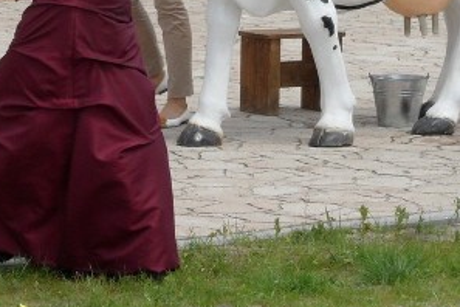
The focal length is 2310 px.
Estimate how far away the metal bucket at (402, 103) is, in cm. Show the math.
Edge pixels: (368, 77), (428, 77)
Actual size ≈ 27.5 cm
Size in pixels = 428 - 368 = 60 px
Distance = focal length * actual size / size in pixels = 2310 * 27.5 / 60 = 1058.8 cm
